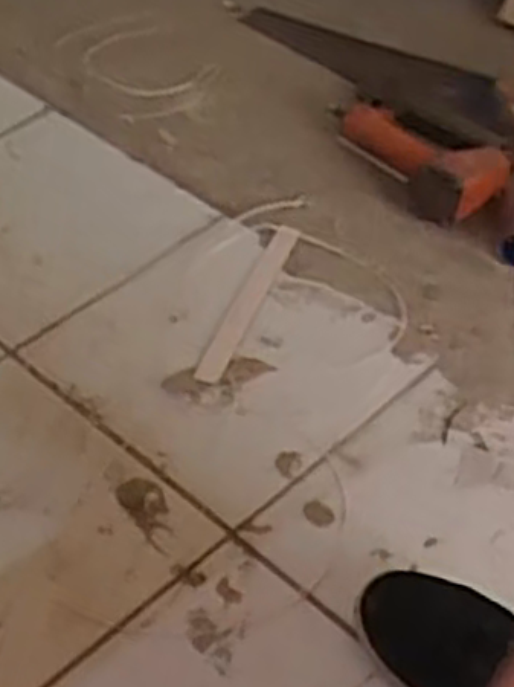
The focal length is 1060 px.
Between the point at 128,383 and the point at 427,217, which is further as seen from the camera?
the point at 427,217

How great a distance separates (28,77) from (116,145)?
0.722 feet

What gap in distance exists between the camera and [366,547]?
2.872ft

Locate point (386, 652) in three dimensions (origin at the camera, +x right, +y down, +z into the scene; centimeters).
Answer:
(9.5, 22.7, 77.6)

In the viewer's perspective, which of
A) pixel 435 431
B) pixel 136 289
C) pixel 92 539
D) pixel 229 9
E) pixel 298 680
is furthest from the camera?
pixel 229 9

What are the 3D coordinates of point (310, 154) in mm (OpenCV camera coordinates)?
(58, -209, 1212)

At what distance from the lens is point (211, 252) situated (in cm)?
113.8

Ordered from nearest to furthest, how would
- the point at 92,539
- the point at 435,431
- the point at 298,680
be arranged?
1. the point at 298,680
2. the point at 92,539
3. the point at 435,431

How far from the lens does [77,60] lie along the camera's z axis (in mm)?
1368

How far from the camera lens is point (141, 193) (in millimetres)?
1220

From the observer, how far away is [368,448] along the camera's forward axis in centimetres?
94.7

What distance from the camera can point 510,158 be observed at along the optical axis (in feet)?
3.970

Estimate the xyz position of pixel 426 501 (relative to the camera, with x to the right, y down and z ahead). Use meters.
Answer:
(0.143, 0.134, 0.904)

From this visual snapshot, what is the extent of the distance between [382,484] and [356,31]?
0.750 meters

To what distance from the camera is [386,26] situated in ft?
4.722

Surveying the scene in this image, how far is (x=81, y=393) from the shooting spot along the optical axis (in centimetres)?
99.3

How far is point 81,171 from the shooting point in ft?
4.027

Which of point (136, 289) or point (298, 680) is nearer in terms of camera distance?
point (298, 680)

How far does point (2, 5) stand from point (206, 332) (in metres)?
0.829

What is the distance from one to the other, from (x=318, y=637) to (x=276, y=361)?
0.975 ft

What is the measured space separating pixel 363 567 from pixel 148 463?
207 millimetres

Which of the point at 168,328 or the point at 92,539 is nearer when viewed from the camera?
the point at 92,539

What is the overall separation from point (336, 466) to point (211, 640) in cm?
20.4
